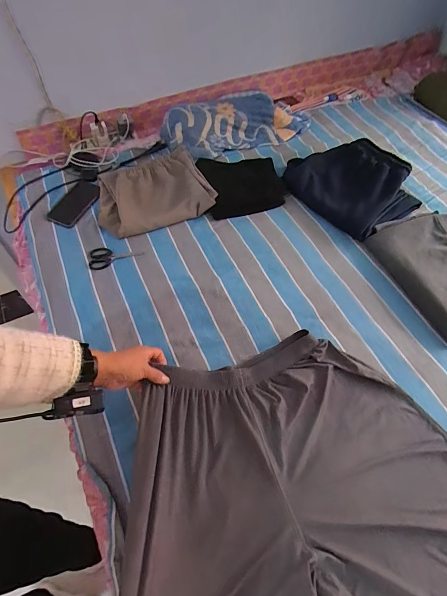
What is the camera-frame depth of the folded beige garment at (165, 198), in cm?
91.2
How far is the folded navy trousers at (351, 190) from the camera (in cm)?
94.4
